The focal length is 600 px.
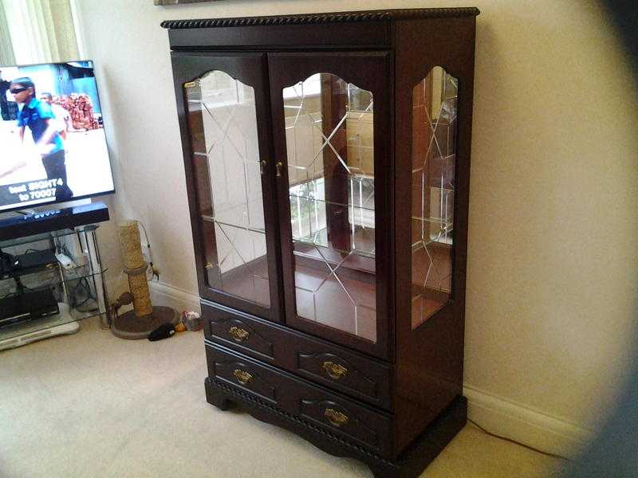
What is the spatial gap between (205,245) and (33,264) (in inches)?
44.6

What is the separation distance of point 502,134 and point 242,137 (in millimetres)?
770

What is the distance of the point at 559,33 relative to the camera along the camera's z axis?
153cm

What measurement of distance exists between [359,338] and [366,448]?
0.36m

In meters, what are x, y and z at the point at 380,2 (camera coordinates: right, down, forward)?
(0.19, -0.72, 1.82)

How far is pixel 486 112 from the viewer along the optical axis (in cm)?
172

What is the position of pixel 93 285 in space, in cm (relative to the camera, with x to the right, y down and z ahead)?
(-110, 23, 292)

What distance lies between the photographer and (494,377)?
1.97 metres

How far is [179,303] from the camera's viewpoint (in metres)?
3.00

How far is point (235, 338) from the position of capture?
2.08 metres

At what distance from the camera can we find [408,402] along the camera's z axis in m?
1.77

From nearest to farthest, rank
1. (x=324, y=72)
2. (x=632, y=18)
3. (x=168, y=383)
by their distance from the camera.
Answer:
1. (x=632, y=18)
2. (x=324, y=72)
3. (x=168, y=383)

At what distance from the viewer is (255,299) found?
1.98 metres

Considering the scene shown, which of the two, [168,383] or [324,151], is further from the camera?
[168,383]

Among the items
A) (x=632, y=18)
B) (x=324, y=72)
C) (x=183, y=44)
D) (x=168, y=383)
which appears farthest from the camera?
(x=168, y=383)

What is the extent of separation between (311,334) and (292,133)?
0.61 m

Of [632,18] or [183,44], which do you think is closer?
[632,18]

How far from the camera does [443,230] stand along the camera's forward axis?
1753mm

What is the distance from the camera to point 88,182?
2.78m

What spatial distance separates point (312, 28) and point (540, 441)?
1428mm

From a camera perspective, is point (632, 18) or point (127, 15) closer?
point (632, 18)

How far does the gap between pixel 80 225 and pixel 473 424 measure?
6.26ft

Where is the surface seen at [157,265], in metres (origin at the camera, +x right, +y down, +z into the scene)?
(-0.83, 0.14, 3.07)
